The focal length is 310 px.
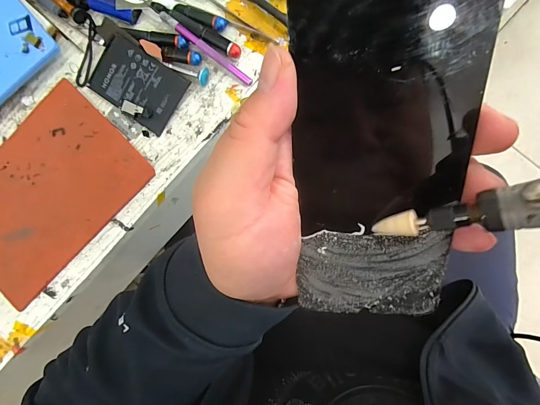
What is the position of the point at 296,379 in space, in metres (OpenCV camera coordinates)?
(0.023, 0.154, 0.271)

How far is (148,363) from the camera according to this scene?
0.632ft

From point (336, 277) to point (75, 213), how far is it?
285 millimetres

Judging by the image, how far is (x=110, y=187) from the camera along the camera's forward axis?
0.32 m

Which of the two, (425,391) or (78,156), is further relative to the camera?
(78,156)

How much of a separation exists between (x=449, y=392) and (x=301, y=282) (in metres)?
0.17

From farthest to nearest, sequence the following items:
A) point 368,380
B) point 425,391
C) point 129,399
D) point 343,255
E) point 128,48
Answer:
point 128,48 > point 368,380 > point 425,391 > point 129,399 > point 343,255

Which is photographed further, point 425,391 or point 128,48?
point 128,48

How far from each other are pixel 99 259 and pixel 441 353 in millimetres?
339

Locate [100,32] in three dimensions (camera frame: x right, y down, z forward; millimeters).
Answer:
(-181, -182, 334)

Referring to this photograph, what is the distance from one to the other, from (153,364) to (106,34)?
326 millimetres

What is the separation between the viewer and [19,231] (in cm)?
32.7

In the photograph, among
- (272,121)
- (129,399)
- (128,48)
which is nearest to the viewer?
(272,121)

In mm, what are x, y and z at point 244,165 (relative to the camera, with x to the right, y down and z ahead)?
(-9, -14, 117)

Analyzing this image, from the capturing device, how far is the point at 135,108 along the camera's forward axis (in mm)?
322

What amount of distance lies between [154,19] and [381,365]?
41.7 cm

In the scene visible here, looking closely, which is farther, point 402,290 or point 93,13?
point 93,13

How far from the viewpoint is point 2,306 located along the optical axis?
32.8 cm

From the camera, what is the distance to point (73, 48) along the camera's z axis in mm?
345

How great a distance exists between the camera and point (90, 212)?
322mm

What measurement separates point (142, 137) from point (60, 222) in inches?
4.74

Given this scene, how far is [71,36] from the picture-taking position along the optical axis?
1.137 ft

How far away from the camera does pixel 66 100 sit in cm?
33.5
